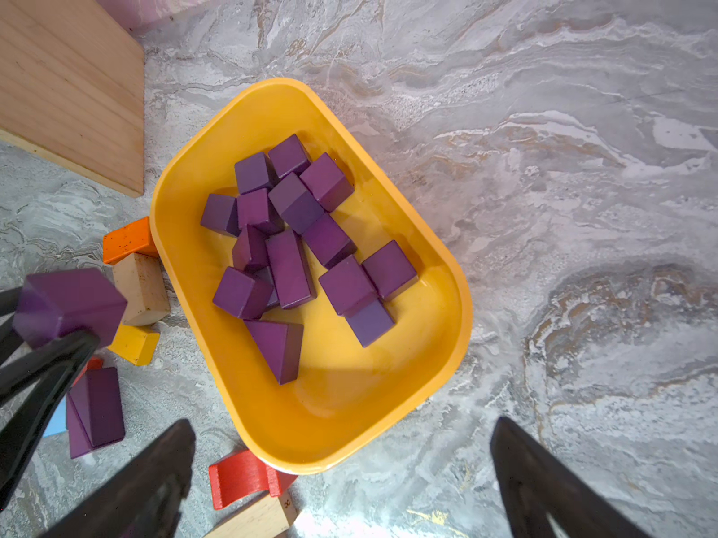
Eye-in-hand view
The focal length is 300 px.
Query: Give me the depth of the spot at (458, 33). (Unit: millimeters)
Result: 272
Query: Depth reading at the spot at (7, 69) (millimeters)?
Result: 218
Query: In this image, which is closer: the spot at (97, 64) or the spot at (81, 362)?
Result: spot at (81, 362)
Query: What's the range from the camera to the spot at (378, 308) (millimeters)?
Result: 226
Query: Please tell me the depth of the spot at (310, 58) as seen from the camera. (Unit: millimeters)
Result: 306
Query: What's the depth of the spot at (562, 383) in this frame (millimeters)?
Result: 210
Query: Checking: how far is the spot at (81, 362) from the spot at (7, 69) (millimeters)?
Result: 256
